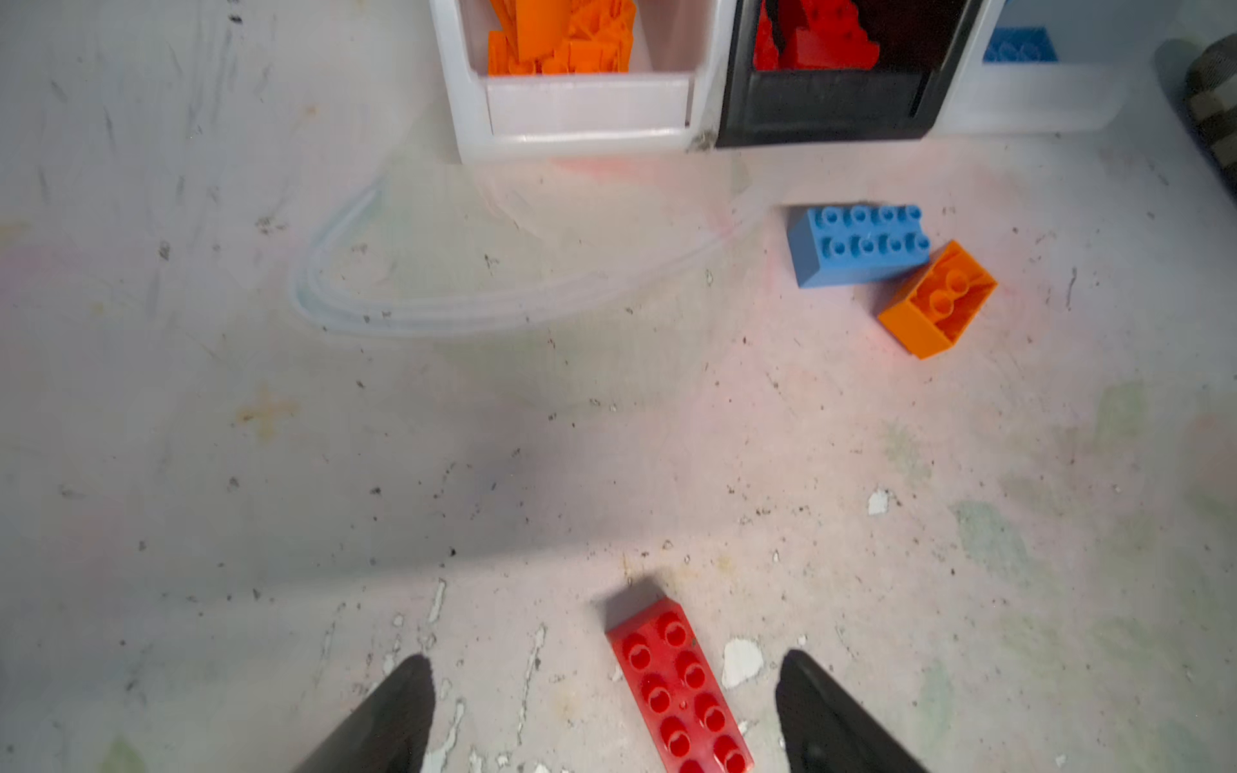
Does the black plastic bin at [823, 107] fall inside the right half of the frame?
Yes.
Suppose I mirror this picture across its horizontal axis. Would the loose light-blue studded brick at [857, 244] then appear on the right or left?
Right.
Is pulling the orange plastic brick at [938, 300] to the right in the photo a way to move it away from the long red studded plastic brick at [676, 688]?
Yes.
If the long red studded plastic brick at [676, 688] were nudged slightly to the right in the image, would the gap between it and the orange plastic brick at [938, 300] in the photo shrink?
Yes.
